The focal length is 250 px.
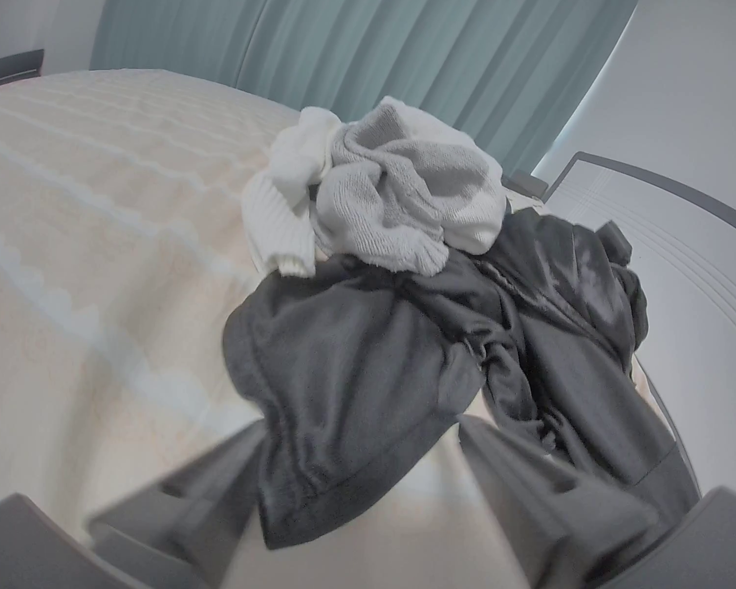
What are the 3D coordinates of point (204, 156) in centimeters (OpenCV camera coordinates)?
(-17.6, -14.8, 22.2)

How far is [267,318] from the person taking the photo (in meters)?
0.110

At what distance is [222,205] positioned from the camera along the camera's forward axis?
0.174m

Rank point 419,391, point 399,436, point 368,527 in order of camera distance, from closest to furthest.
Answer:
point 368,527, point 399,436, point 419,391

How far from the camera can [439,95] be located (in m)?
1.041

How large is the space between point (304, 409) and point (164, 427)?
0.170 feet

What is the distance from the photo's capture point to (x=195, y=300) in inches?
4.31

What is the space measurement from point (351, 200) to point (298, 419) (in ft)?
0.418

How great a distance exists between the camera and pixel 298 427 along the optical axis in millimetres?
84

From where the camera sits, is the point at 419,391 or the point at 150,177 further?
the point at 150,177

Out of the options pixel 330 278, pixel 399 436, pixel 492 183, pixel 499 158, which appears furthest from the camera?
pixel 499 158

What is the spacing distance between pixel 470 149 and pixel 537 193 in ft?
3.670

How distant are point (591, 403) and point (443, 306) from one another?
124mm

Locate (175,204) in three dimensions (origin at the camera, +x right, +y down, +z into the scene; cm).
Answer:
(-13.9, -6.6, 15.1)

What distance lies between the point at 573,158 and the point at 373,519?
1.346 meters

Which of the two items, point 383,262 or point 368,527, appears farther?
point 383,262

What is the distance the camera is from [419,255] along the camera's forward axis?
0.152 m

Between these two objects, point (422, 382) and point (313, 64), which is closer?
point (422, 382)

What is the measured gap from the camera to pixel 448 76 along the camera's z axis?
976mm

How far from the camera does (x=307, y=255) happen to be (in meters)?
0.119

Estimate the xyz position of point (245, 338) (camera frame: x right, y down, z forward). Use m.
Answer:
(-0.052, 0.018, 0.100)

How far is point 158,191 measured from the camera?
151 millimetres
